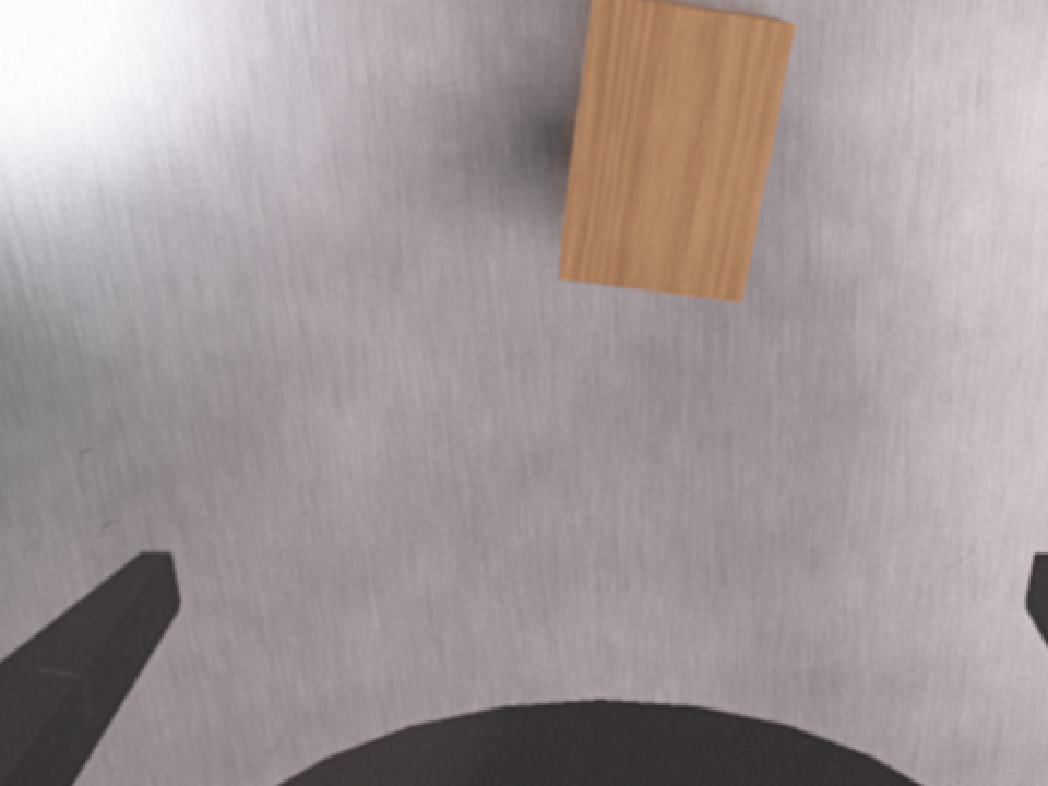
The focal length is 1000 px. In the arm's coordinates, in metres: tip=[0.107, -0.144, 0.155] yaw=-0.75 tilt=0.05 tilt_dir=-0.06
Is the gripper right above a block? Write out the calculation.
Block: at (671, 145)
Going straight down, the gripper lands at: (590, 278)
Gap right in the picture ≈ 0.016 m
Gap up in the picture ≈ 0.037 m
Picture right, in the arm's axes = (cos(yaw), sin(yaw)) = (cos(-0.75), sin(-0.75)) = (0.732, -0.682)
Picture up, in the arm's axes = (-sin(yaw), cos(yaw)) = (0.682, 0.732)
Move = gap right × picture right + gap up × picture up = 0.016 × (0.732, -0.682) + 0.037 × (0.682, 0.732) = (0.037, 0.016) m
Target = tip + move = (0.107, -0.144) + (0.037, 0.016) = (0.144, -0.128) m
Length of the move = √(0.037² + 0.016²) = 0.040 m
Lined up (within 0.02 m)? 0.040 ≥ 0.02, so no
